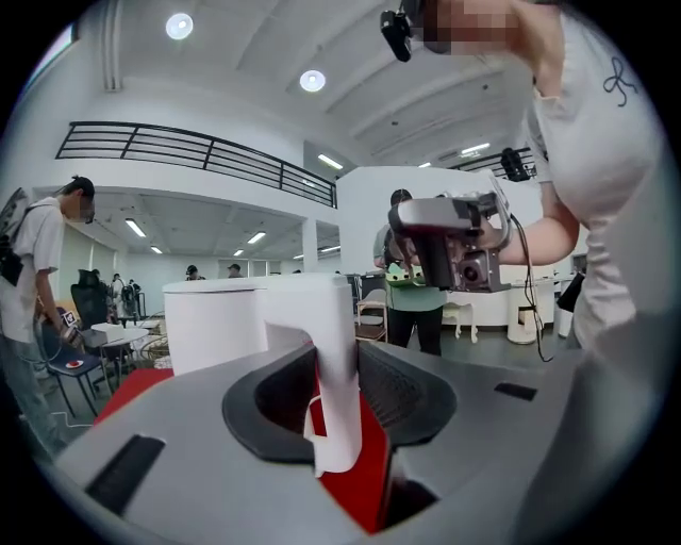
range to the point at [285, 229]: 3.78 m.
lens-to-point at [223, 172] distance: 2.19 m.
est. distance the point at [223, 172] to the point at [201, 211]: 0.83 m.
measured depth of the point at [245, 236]: 3.85 m.
depth reading for the point at [334, 266]: 5.46 m.
deeper object, the point at [201, 211] vs the point at [352, 360]: The point at [201, 211].
